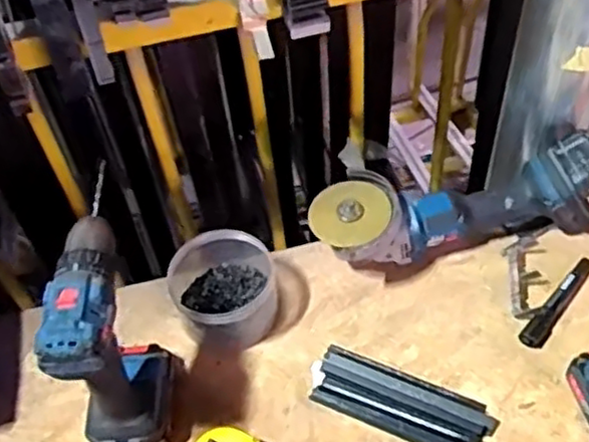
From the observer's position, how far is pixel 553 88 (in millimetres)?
793

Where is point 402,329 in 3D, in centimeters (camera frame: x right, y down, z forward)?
(12.1, 12.2, 78.4)

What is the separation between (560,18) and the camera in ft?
2.422

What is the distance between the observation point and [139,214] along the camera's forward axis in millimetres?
1107

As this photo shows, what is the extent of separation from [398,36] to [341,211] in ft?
4.422

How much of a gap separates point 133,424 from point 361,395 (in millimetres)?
232

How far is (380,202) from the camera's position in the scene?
78.3cm

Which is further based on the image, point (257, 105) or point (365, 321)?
point (257, 105)

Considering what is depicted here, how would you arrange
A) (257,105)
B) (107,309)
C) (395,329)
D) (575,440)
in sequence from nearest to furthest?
(107,309)
(575,440)
(395,329)
(257,105)

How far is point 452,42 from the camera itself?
97.0cm

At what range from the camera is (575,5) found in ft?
2.372

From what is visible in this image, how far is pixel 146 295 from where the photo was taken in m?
0.833

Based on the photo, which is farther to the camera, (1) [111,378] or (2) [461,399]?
(2) [461,399]

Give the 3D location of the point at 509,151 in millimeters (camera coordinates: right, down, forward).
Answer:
(278, -90, 901)

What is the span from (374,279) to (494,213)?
0.158m

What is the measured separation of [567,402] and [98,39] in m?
0.623

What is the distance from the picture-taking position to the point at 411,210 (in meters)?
0.792

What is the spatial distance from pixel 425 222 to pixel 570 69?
0.752 feet

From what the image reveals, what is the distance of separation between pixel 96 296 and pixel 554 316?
48.6 centimetres

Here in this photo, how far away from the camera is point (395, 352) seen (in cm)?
76.3

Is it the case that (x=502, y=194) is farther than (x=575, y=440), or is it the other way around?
(x=502, y=194)

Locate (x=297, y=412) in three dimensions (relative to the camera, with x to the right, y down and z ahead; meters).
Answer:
(0.003, 0.199, 0.732)

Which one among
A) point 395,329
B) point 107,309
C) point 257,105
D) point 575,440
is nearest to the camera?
point 107,309
